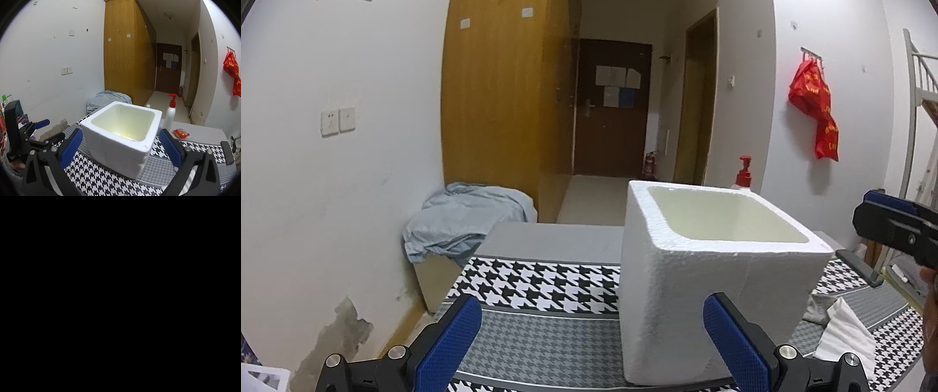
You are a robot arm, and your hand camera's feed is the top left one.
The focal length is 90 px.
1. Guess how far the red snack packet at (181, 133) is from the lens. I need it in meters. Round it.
0.35
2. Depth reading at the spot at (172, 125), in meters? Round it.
0.45
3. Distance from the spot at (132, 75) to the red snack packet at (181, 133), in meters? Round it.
1.19
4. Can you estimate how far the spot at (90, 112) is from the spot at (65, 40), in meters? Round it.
1.07
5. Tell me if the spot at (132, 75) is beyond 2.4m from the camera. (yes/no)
No.
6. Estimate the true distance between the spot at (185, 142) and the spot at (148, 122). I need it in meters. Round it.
0.23
